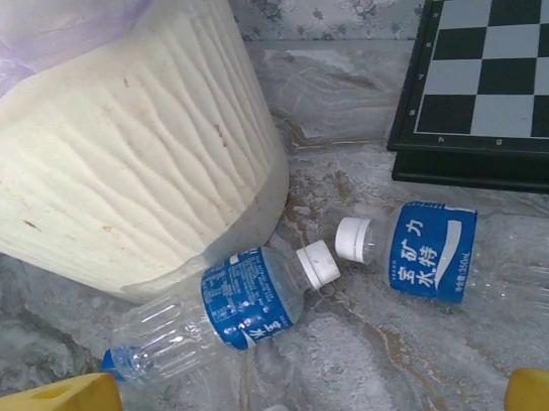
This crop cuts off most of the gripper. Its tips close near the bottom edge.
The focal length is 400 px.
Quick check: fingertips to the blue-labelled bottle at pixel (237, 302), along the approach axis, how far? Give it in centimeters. 14.3cm
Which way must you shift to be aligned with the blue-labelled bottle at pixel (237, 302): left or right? left
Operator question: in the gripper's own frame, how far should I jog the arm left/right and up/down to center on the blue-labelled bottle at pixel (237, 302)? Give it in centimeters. 4.6cm left, 7.1cm down
